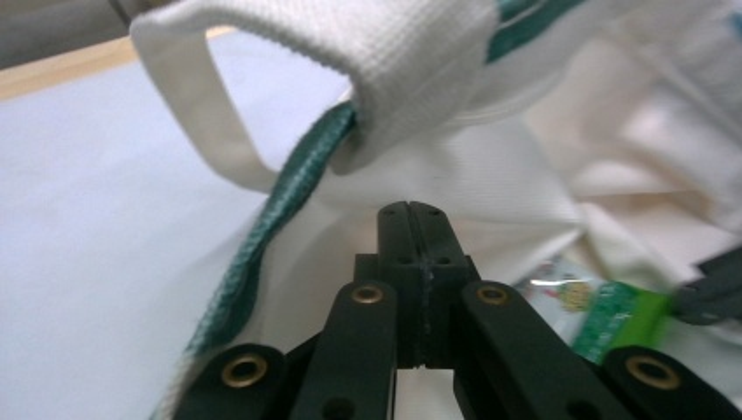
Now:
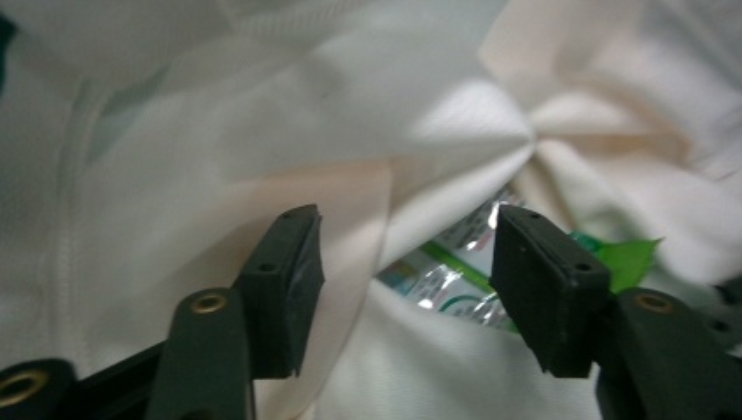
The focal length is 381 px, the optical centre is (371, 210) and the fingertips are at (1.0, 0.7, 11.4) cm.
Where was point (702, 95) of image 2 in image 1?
[717, 156]
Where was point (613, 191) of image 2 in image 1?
[646, 249]
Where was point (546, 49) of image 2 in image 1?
[574, 122]
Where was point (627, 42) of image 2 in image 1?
[646, 116]
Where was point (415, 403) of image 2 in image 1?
out of view
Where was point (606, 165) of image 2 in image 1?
[633, 221]
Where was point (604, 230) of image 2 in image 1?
[639, 284]
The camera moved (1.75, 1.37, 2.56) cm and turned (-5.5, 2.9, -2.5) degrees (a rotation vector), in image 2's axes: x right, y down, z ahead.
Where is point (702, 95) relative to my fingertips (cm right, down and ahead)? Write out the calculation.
In image 1: (717, 156)
Lens distortion: small
Corrected for the turn = (717, 156) rotated by (5.5, -2.9, 2.5) degrees = (691, 136)
Shift in y = 136 − 95 = 41 px
Pixels from centre = 136 − 210 = -74 px
Depth = (focal length × move down − pixels from centre × move ahead) / shift = (381 × 1.37 − (-74) × 2.56) / 41 = (521.97 − (-189.44)) / 41 = 711.41 / 41 = 17.4 cm
Right of the camera ≈ 15.3 cm
Down from the camera ≈ -5.3 cm
From the fingertips = (right, down, depth) − fingertips = (15.3, -5.3, 17.4) − (1.0, 0.7, 11.4) = (14.3, -6.0, 6.0) cm
Would closing now pinch that exact spot? no
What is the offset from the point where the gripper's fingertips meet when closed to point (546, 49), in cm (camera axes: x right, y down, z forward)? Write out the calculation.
In image 1: (574, 122)
Lens distortion: small
Corrected for the turn = (574, 122) rotated by (5.5, -2.9, 2.5) degrees = (559, 94)
Shift in y = 94 − 49 = 45 px
Pixels from centre = 94 − 210 = -116 px
Depth = (focal length × move down − pixels from centre × move ahead) / shift = (381 × 1.37 − (-116) × 2.56) / 45 = (521.97 − (-296.96)) / 45 = 818.93 / 45 = 18.2 cm
Right of the camera = (x − centre x) × depth / focal length = (546 − 371) × 18.2 / 381 = 8.4 cm
Down from the camera = (y − centre y) × depth / focal length = (49 − 210) × 18.2 / 381 = -7.7 cm
From the fingertips = (right, down, depth) − fingertips = (8.4, -7.7, 18.2) − (1.0, 0.7, 11.4) = (7.4, -8.4, 6.8) cm
Would closing now pinch that exact spot? no
